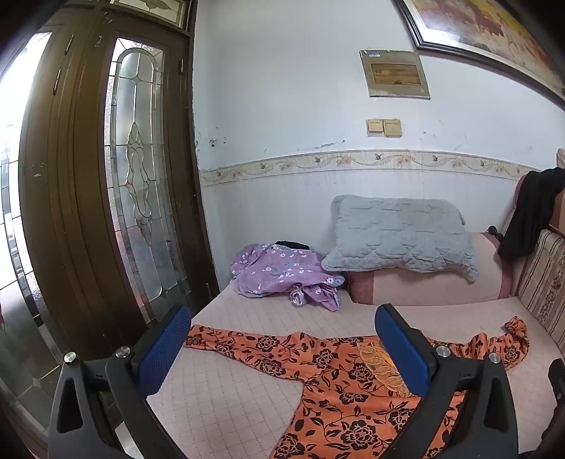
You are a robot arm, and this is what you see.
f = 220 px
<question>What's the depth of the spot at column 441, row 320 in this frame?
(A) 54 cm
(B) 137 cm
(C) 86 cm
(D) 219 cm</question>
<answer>(A) 54 cm</answer>
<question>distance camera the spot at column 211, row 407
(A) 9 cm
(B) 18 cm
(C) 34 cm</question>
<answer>(C) 34 cm</answer>
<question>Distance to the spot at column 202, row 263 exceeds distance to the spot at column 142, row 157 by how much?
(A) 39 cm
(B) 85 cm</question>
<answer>(A) 39 cm</answer>
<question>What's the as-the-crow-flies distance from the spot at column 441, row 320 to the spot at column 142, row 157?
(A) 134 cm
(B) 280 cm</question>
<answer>(A) 134 cm</answer>
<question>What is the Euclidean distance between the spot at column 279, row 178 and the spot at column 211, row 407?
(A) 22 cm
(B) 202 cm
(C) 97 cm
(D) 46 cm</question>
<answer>(C) 97 cm</answer>
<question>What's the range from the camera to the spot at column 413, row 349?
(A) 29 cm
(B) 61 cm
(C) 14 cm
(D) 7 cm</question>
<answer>(D) 7 cm</answer>
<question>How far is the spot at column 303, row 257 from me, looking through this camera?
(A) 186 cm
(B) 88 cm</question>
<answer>(B) 88 cm</answer>
